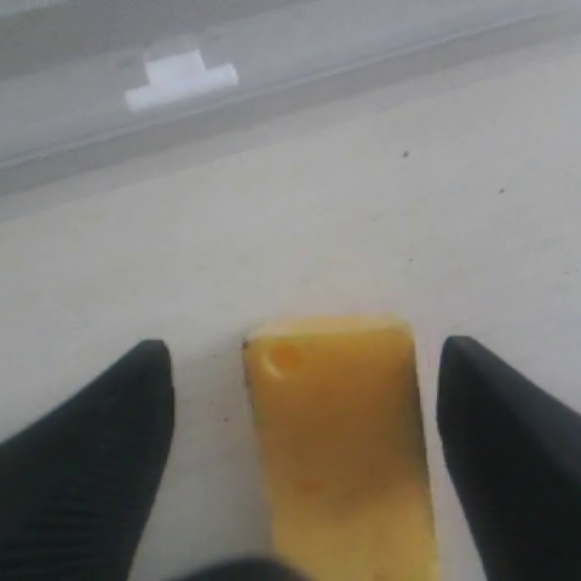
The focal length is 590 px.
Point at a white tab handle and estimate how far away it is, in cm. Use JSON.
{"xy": [180, 82], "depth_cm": 16.1}
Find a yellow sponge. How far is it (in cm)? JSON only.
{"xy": [343, 449], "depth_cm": 11.2}
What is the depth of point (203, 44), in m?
0.166
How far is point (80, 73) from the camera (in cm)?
16.7
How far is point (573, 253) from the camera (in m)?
0.169
